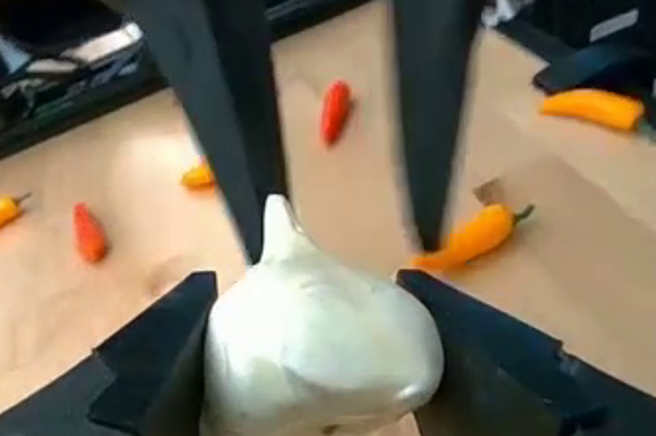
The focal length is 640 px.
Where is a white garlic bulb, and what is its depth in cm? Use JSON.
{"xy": [327, 356], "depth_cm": 8.0}
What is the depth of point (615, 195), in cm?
28.3
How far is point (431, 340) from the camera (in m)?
0.086
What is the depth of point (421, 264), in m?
0.285
